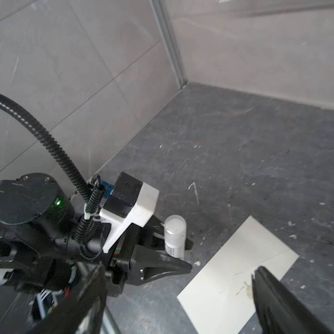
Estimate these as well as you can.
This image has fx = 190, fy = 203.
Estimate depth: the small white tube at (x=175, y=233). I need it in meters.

Roughly 0.218m.

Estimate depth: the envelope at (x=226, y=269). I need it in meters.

Roughly 0.370m.

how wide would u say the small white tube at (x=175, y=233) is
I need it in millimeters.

27mm wide.

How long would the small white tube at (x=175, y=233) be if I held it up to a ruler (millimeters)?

Around 50mm long.

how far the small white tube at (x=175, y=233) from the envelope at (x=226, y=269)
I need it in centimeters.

Somewhere around 21.5cm.

